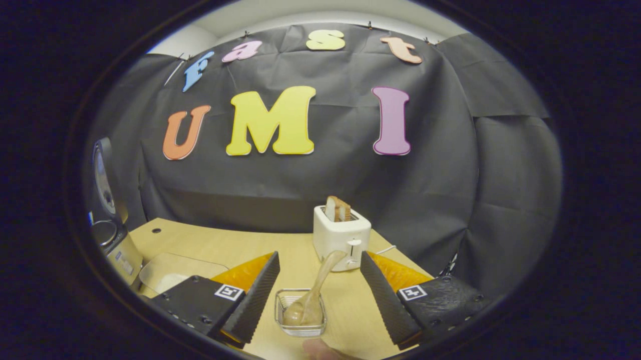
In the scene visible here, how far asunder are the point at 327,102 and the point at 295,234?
601 millimetres

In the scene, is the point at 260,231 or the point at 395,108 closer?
the point at 395,108

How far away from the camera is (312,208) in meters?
0.618

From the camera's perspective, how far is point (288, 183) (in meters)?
0.588

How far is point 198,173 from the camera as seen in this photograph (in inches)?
22.87

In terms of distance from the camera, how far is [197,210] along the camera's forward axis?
61.4 cm

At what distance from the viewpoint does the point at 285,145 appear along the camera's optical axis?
561 mm

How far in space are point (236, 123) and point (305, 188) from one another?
0.422 meters

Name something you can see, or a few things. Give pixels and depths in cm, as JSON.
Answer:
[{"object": "wooden spoon", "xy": [314, 293], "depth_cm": 22.5}]

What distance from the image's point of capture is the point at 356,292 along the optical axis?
32.3 cm

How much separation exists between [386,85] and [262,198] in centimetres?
72.1

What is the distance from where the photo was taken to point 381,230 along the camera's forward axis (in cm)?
66.1

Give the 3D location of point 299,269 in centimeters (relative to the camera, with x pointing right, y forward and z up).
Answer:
(-5.2, 42.1, -23.9)

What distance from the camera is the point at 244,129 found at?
0.560 metres

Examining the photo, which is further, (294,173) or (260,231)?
(260,231)

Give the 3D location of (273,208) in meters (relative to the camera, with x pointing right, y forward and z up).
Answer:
(-0.169, 0.614, -0.058)

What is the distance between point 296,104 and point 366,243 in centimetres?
58.9
